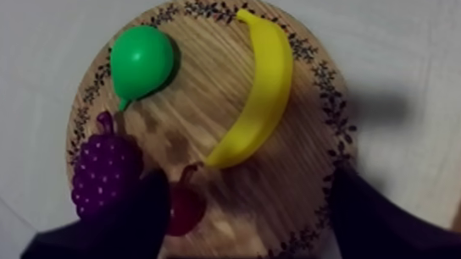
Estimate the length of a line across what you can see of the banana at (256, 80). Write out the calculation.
True size ≈ 12.5 cm
Edge pixels: (239, 162), (270, 21)
Apparent size = √((270 − 239)² + (162 − 21)²) = 144 px
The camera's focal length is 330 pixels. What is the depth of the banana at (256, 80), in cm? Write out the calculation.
Depth = focal length × true size / apparent size = 330 × 12.5 / 144 = 28.6 cm
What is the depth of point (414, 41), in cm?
29.2
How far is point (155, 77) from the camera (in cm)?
28.8
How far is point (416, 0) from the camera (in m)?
0.298
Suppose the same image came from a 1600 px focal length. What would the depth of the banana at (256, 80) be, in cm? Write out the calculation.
Depth = focal length × true size / apparent size = 1600 × 12.5 / 144 = 138.9 cm
